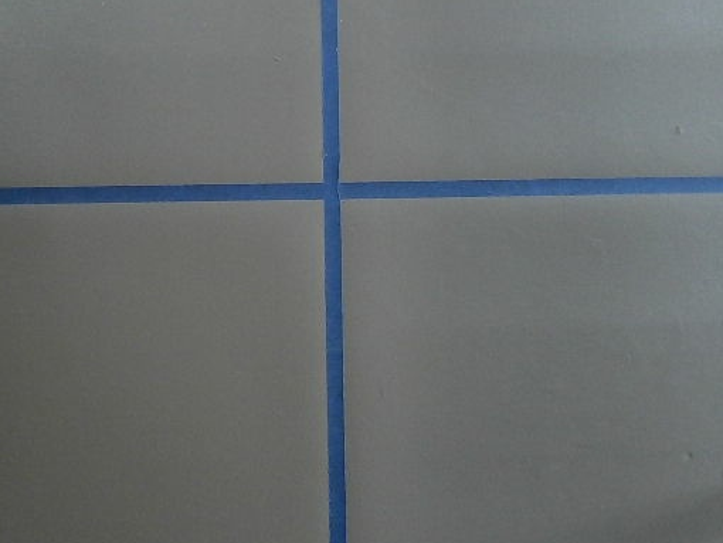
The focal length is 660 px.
Depth to the spot at (36, 155), please. A rough figure will do. -> 38 cm.
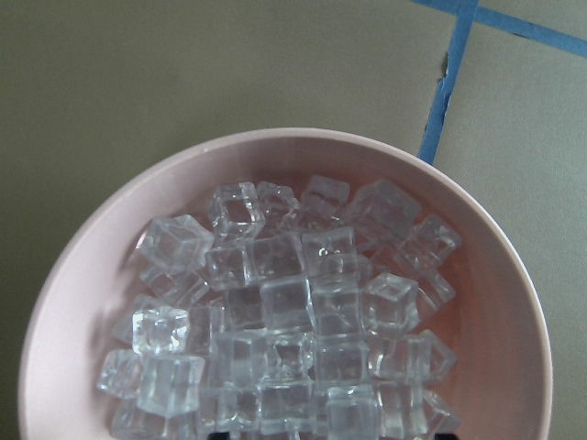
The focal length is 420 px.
Depth to the spot at (71, 386), please. A rough figure will do. -> 18 cm.
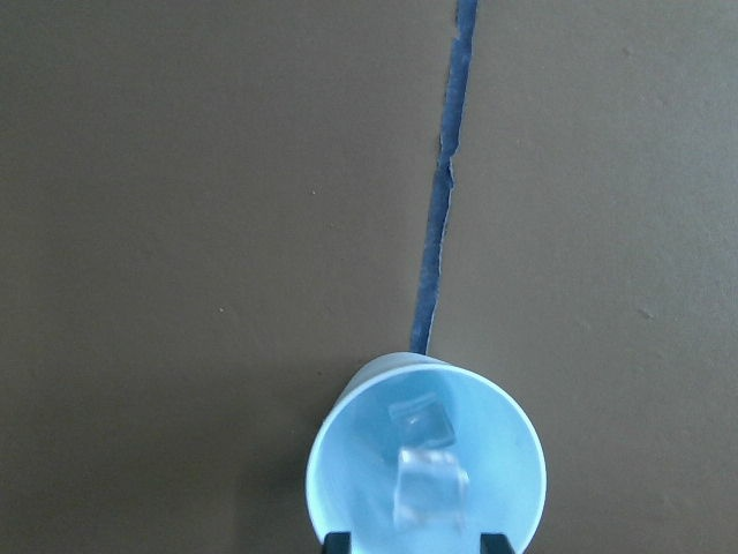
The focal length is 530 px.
Depth to the spot at (52, 214), please. A rough figure will do. -> 25 cm.
